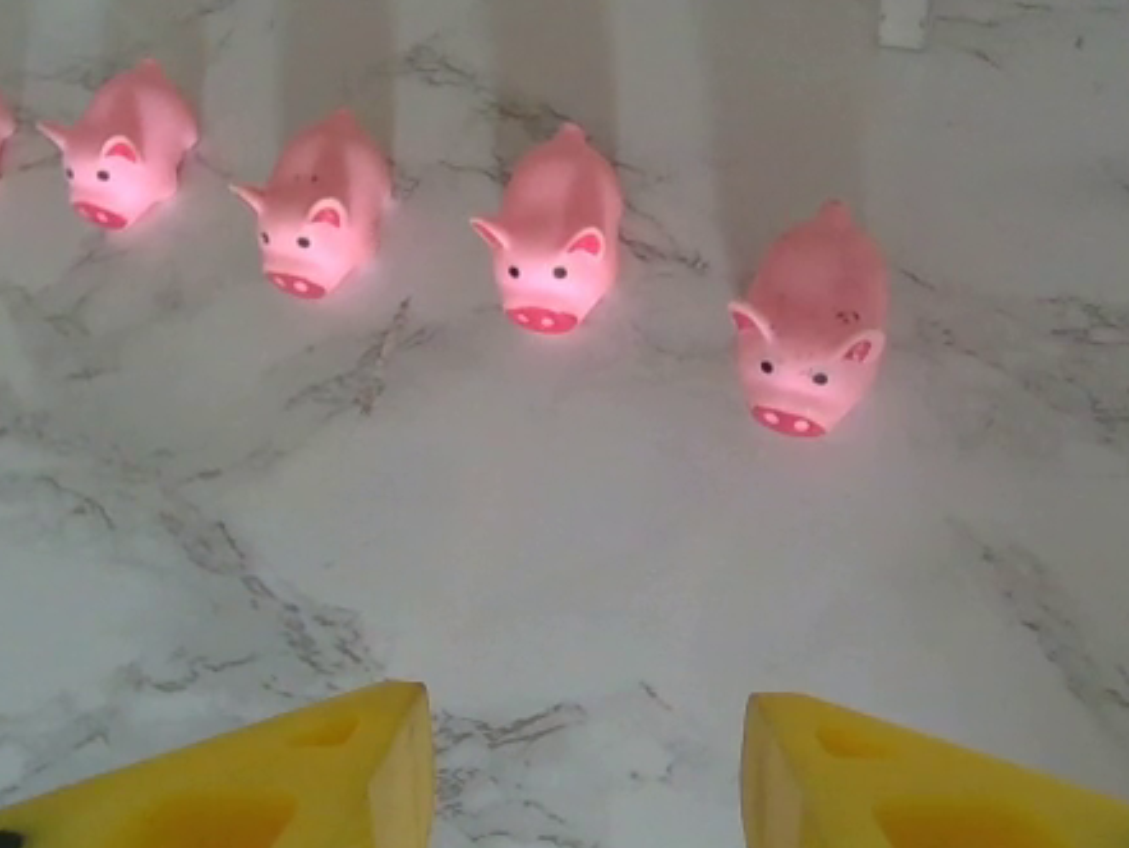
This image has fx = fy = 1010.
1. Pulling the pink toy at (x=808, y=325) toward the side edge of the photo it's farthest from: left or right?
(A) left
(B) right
(A) left
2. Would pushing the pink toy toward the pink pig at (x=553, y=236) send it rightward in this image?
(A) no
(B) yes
(A) no
